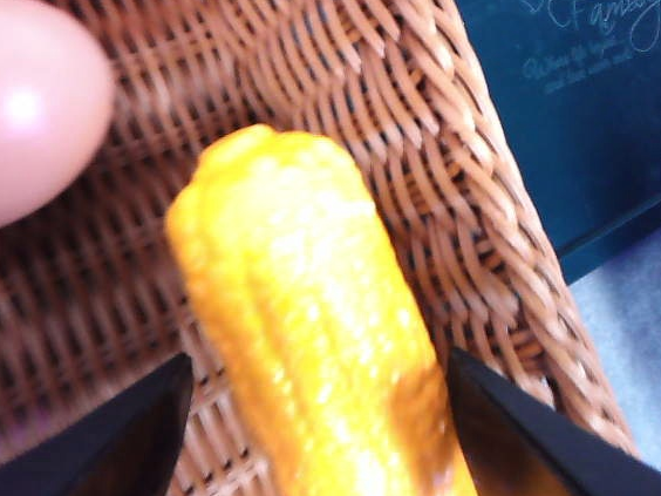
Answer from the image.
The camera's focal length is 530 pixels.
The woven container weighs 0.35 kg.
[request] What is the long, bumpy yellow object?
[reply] A corn cob, probably a toy
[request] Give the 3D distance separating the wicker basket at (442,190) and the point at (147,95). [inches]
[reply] Roughly 3.3 inches.
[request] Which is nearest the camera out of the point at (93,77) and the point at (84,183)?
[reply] The closer one is the point at (93,77).
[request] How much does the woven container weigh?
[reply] The woven container weighs 0.35 kg.
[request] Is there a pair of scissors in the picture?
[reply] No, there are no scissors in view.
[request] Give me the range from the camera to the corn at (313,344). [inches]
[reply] The camera is 4.1 inches from the corn at (313,344).
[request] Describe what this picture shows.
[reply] A yellow corn cob lies in a brown wicker basket between dark gripper fingers, with a smooth pink object to the left and a dark blue item with pale writing outside the basket.
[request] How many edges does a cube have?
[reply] A cube has 12 edges.
